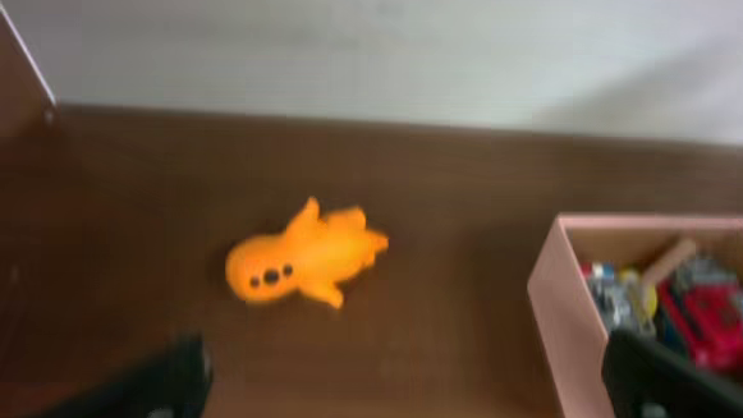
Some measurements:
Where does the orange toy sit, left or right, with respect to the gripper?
left
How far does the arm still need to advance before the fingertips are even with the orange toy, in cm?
24.7
